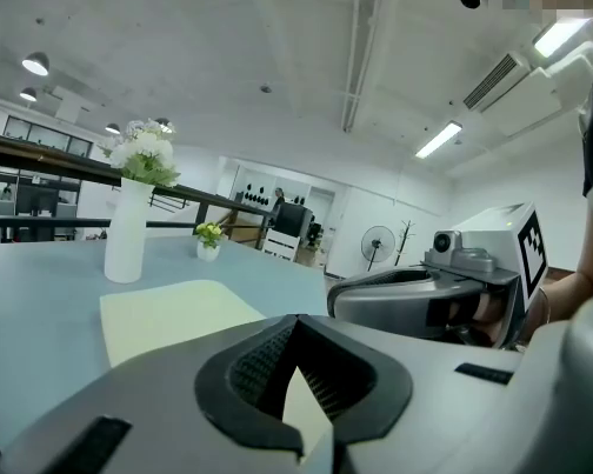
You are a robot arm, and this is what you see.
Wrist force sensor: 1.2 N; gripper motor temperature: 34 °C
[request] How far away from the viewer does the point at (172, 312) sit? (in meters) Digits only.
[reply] 0.27
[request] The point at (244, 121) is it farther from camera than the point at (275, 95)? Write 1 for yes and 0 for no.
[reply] 1
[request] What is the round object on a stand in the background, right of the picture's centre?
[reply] A standing fan
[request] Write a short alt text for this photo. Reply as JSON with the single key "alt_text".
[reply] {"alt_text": "Wide-angle view from a gripper over a table with flowers in white pots, in a bright white room."}
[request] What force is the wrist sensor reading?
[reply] The wrist force sensor reads 1.2 N.
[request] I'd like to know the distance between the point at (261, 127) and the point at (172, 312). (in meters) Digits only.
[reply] 4.41
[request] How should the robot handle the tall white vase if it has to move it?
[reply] Grip it gently around the body and keep it upright so it doesn't tip over.
